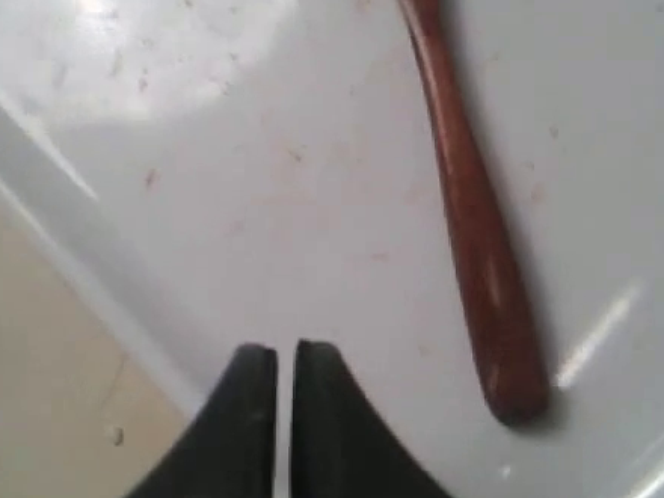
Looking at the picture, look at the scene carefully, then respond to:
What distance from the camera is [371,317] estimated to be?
0.19m

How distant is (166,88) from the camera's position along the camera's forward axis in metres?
0.20

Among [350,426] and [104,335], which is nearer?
[350,426]

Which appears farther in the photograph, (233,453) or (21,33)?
(21,33)

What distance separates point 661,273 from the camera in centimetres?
18.3

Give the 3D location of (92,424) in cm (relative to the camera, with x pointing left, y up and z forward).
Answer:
(6.5, -4.8, 20.3)

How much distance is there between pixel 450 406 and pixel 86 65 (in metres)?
0.14

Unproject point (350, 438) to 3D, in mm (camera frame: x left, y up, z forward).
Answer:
(-2, -22, 89)

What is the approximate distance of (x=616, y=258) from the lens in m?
0.18

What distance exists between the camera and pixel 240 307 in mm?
199

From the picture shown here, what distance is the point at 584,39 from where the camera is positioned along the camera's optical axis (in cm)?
18.7

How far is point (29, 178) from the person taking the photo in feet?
0.68

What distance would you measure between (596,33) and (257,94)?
0.09 m

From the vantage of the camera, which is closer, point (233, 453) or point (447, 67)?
point (233, 453)

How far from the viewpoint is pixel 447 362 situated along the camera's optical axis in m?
0.19

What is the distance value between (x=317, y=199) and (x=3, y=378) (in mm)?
102

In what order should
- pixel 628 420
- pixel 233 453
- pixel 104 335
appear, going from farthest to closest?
pixel 104 335
pixel 628 420
pixel 233 453

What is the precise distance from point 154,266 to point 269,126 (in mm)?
50

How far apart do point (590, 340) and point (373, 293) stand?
0.173ft

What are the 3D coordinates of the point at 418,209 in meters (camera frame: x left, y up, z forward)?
(-0.022, 0.010, 0.192)

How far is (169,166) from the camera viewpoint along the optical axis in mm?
203

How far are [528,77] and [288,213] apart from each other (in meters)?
0.07

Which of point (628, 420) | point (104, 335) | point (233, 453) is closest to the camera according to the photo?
point (233, 453)
